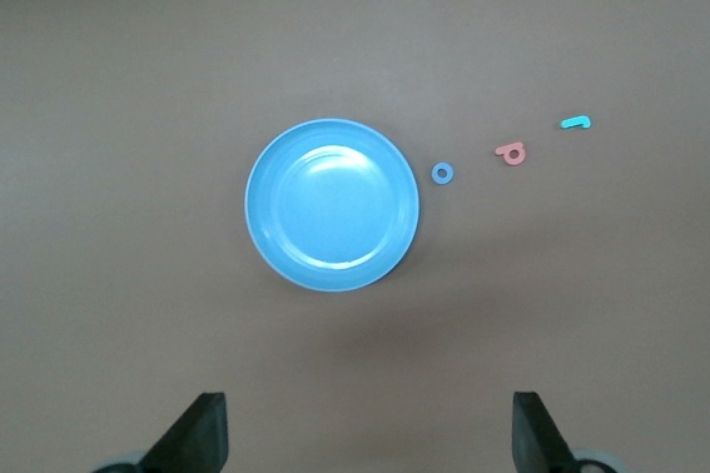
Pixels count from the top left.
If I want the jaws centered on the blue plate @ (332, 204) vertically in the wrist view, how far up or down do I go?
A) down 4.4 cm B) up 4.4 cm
B
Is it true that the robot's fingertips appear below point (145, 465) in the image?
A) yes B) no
B
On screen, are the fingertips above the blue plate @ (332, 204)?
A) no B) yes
A
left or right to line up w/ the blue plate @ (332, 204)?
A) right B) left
B
